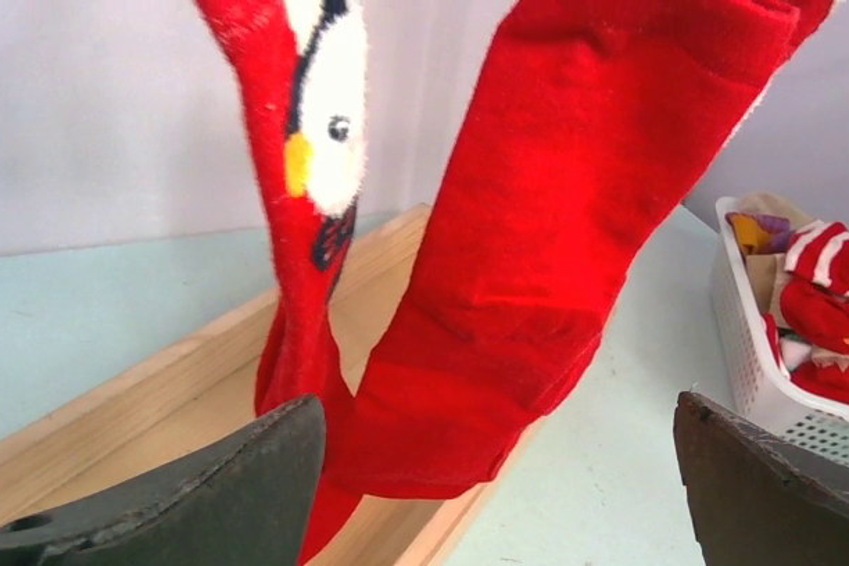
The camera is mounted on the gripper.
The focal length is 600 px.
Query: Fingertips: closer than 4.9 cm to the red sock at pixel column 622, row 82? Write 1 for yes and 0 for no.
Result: 0
